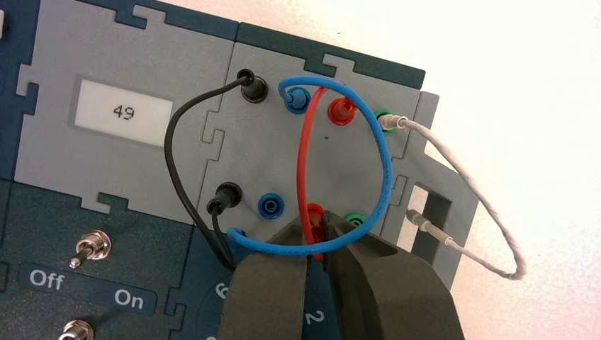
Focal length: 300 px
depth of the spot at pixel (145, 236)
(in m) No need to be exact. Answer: 0.16
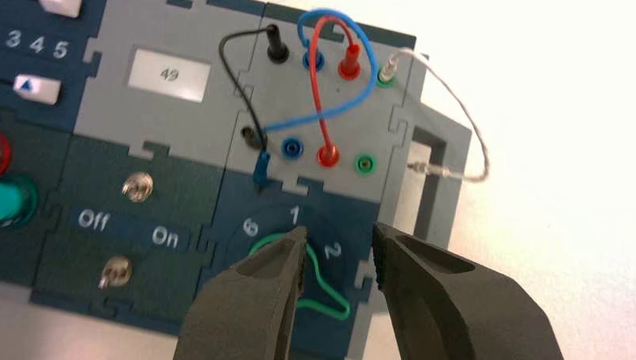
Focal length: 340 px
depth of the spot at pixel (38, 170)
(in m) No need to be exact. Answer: 0.21
